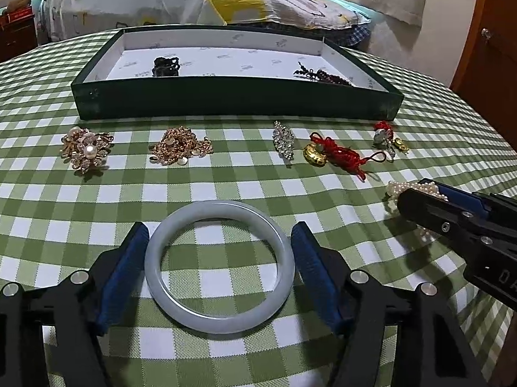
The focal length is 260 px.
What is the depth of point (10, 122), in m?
0.193
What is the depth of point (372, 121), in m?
0.241
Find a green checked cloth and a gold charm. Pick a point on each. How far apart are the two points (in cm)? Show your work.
Green checked cloth: at (5, 215), depth ≈ 11.8 cm
Gold charm: at (314, 157), depth ≈ 17.7 cm
Offset in the image plane ≈ 21.0 cm
Depth offset = 17.7 − 11.8 = 5.9 cm
Total distance = √(offset in the image plane² + depth offset²) = √(21.0² + 5.9²) = 21.8 cm
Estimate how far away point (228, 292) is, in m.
0.106
